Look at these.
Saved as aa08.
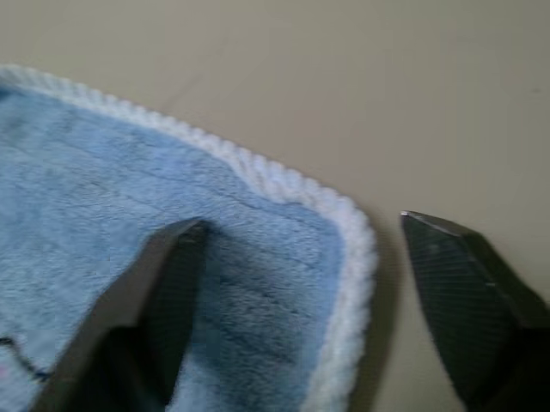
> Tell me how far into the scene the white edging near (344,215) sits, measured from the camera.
9.6 cm
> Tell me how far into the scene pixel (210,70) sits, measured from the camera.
13.6 cm
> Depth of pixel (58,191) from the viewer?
11.1 cm
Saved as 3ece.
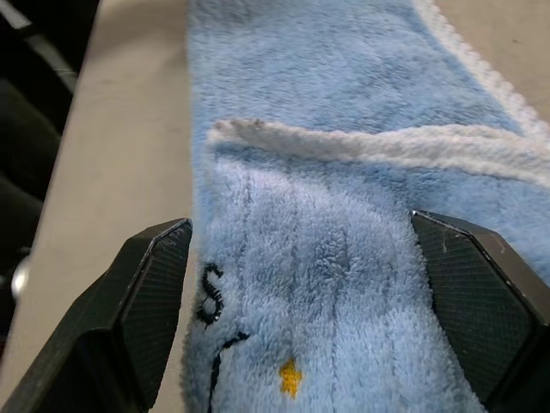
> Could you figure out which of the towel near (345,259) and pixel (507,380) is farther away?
the towel near (345,259)
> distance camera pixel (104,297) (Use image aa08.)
6.3 cm
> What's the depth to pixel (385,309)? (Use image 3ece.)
8.7 cm
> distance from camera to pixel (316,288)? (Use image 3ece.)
8.8 cm
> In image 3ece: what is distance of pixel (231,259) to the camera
9.1 cm
